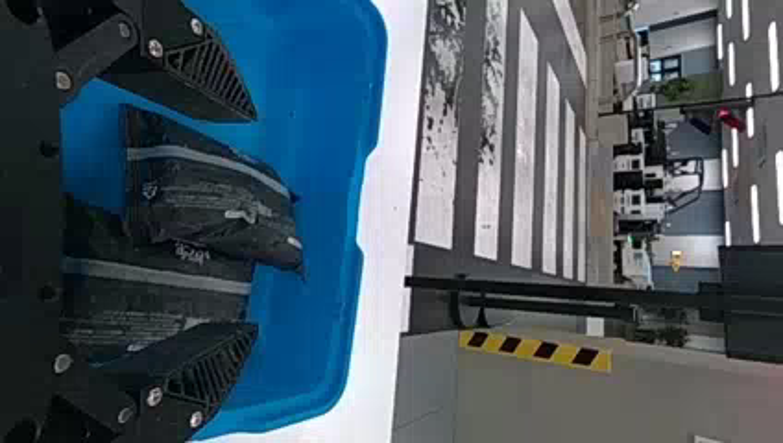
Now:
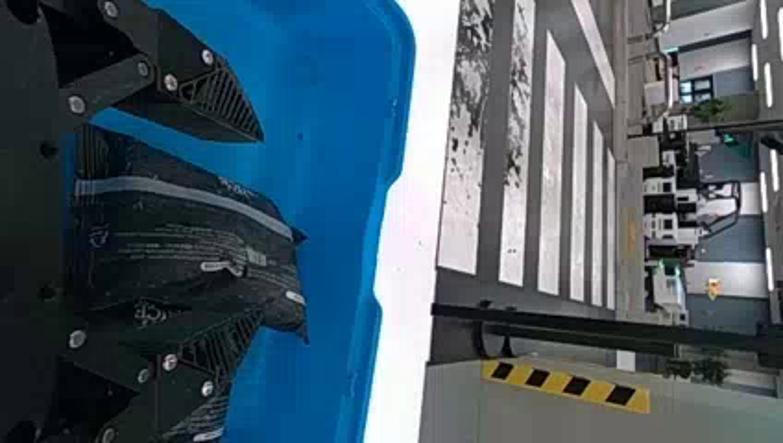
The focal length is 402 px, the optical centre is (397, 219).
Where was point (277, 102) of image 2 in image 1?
[271, 84]
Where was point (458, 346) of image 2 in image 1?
[436, 316]
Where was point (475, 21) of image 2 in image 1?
[449, 0]
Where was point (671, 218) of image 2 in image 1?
[639, 194]
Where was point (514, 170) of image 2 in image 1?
[488, 148]
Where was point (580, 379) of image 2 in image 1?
[550, 344]
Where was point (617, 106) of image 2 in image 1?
[589, 84]
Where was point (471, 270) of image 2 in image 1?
[448, 245]
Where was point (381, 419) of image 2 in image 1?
[364, 356]
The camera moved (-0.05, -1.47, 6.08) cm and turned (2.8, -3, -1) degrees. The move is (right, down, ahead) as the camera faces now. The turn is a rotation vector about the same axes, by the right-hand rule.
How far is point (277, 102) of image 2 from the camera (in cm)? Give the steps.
Match in image 1: (271, 84)
Lens distortion: small
With the camera's turn undone = (271, 84) rotated by (-2.8, 3, 1) degrees = (298, 105)
Parallax in x = 298 - 277 = 21 px
Pixels from centre = 298 - 397 = -99 px
Depth = (focal length * move right - pixels from centre * move ahead) / parallax = (402 * (-0.05) - (-99) * 6.08) / 21 = (-20.1 - (-601.92)) / 21 = 581.82 / 21 = 27.7 cm
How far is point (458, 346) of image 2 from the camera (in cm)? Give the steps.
Match in image 1: (436, 316)
Lens distortion: small
With the camera's turn undone = (436, 316) rotated by (-2.8, 3, 1) degrees = (456, 339)
Parallax in y = 339 - 346 = -7 px, too small to triangulate
Depth by eye: about 199.8 cm
